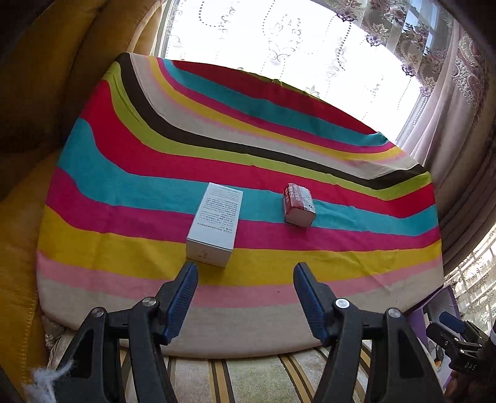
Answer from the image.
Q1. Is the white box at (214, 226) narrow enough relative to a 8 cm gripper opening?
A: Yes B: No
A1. A

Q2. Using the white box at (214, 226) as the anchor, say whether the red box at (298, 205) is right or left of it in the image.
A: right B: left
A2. A

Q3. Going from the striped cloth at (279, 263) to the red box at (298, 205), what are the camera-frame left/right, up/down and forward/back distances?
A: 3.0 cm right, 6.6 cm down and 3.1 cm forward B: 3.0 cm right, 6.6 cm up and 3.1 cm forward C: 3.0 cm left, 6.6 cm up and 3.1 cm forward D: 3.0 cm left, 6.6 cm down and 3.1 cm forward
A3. B

